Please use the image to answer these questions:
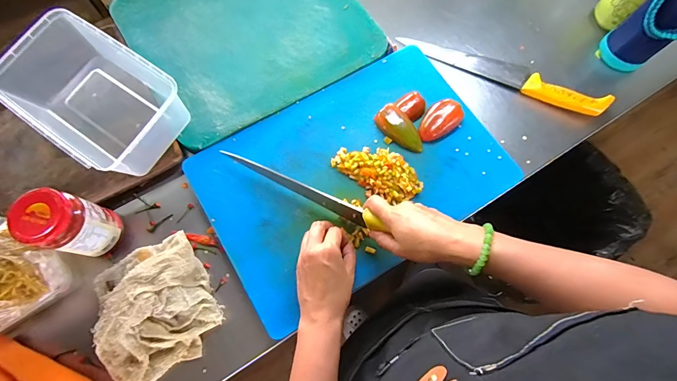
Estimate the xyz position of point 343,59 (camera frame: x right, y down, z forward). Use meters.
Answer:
(0.008, -0.222, 0.573)

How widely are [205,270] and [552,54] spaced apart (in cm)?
72.0

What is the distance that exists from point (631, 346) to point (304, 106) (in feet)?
1.594

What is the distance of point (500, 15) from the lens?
2.144ft

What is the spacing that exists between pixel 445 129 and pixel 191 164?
0.400 metres

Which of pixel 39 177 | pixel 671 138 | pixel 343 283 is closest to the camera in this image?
pixel 343 283

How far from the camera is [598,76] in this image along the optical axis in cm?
62.6

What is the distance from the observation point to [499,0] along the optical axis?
2.193 ft

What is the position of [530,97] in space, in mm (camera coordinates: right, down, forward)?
(331, -161, 583)

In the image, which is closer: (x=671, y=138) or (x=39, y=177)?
(x=39, y=177)

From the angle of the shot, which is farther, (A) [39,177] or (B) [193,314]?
(A) [39,177]

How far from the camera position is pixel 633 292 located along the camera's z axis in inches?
11.50

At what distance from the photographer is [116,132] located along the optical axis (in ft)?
1.726

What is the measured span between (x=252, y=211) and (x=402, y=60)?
1.185 feet

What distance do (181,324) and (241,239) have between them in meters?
0.132

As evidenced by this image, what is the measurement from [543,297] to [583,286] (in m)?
0.035

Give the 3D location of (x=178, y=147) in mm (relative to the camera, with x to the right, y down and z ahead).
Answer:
(-251, -67, 526)

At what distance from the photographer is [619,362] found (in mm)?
169

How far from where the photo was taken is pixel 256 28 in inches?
23.34

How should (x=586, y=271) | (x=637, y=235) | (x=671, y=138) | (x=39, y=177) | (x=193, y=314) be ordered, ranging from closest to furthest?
1. (x=586, y=271)
2. (x=193, y=314)
3. (x=39, y=177)
4. (x=637, y=235)
5. (x=671, y=138)

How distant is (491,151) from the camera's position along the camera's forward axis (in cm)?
53.5

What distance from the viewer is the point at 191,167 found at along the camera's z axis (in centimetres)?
51.4

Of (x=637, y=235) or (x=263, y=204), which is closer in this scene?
(x=263, y=204)
